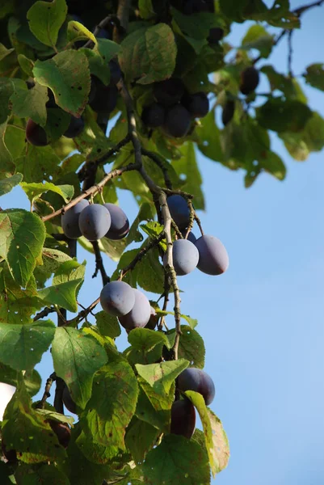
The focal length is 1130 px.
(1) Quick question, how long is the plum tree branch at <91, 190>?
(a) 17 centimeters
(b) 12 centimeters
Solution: b
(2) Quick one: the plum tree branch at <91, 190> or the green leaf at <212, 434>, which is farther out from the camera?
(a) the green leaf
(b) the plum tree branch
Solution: b
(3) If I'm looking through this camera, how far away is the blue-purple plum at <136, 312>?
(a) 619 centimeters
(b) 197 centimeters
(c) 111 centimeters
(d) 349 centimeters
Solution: c
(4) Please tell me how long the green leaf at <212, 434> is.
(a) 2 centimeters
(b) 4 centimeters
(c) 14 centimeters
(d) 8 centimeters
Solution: d
